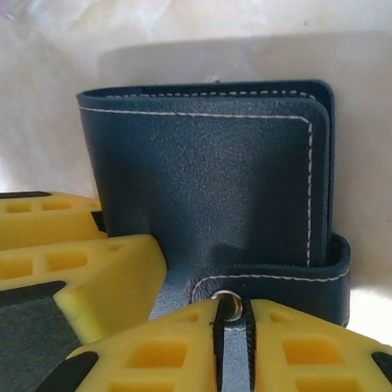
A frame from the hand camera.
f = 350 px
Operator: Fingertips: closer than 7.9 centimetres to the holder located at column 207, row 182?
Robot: yes
